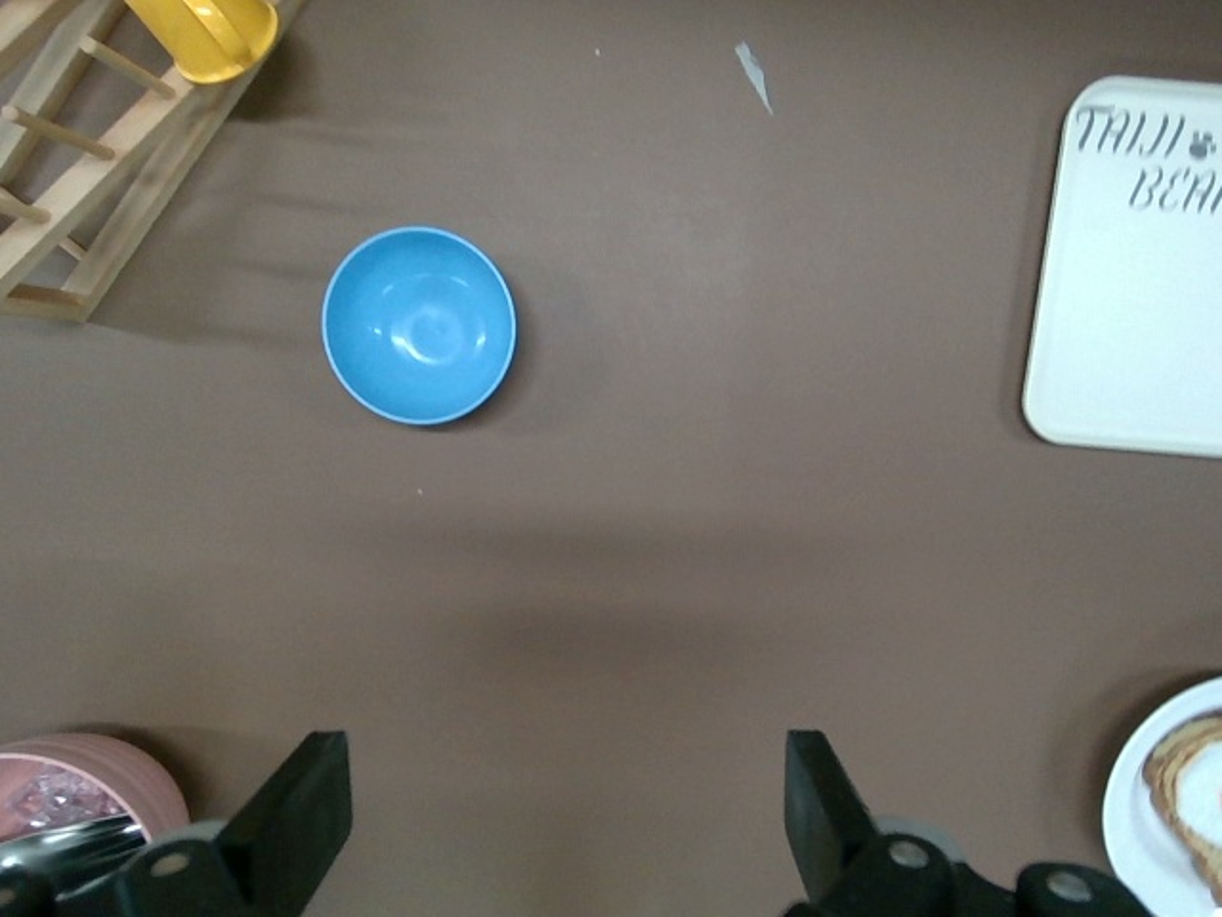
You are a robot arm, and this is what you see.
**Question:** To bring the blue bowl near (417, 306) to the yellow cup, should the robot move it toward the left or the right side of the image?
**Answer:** Left.

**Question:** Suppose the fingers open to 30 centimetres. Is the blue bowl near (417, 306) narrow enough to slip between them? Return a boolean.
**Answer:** True

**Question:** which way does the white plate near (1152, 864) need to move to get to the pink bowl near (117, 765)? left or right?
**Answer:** Left.

